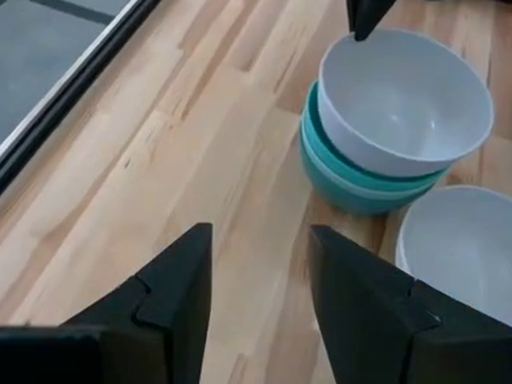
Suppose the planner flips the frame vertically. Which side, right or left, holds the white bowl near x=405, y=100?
Right.

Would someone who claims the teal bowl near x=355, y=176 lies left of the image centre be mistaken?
Yes.

